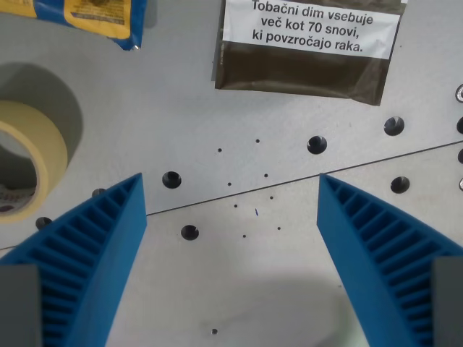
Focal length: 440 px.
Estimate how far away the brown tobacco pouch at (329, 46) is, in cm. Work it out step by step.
Physical size ≈ 14.4 cm
Edges: (218, 34), (391, 53)
Apparent size = sqrt((391 - 218)^2 + (53 - 34)^2) = 174 px
Depth = focal length * physical size / apparent size = 440 * 14.4 / 174 = 36.4 cm
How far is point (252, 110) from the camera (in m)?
0.389
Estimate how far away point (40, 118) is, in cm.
37.8
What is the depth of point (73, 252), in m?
0.110
